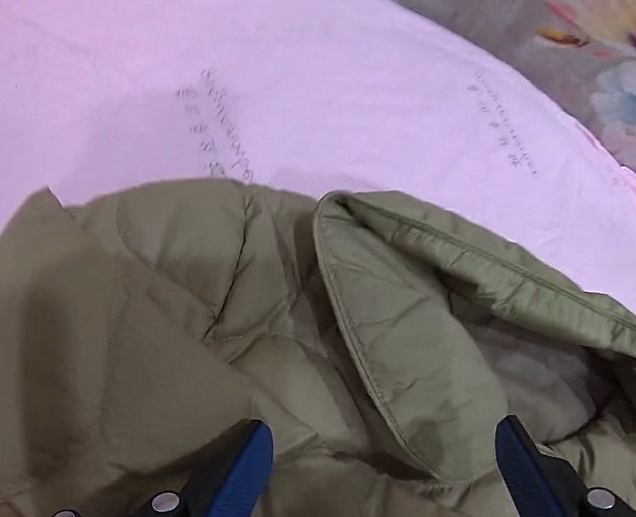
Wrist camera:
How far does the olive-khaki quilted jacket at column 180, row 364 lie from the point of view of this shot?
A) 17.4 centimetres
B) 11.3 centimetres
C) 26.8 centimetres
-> B
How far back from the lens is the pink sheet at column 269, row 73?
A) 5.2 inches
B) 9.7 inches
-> B
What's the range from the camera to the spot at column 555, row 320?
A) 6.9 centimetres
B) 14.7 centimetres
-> B
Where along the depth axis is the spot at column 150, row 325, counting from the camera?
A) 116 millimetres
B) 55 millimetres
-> A
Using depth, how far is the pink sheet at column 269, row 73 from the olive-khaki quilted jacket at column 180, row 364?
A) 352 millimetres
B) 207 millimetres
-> B
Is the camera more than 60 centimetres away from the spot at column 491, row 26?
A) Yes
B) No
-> B
